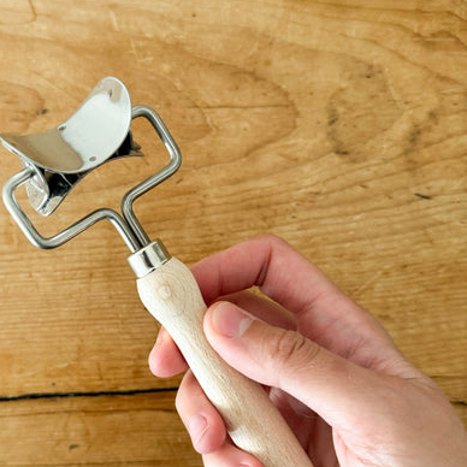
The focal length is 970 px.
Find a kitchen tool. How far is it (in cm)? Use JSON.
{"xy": [159, 279], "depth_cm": 34.7}
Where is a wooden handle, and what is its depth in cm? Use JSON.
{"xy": [236, 396], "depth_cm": 35.6}
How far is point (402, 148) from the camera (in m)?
0.44
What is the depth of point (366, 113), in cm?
44.0
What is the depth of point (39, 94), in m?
0.43
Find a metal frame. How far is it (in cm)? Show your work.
Position in the image: (102, 213)
Edges: (25, 232), (179, 160)
Size in pixels = sqrt((179 - 25)**2 + (232 - 160)**2) = 170 px
Actual size ~ 6.3 cm
Depth = focal length * actual size / size in pixels = 970 * 6.3 / 170 = 35.9 cm
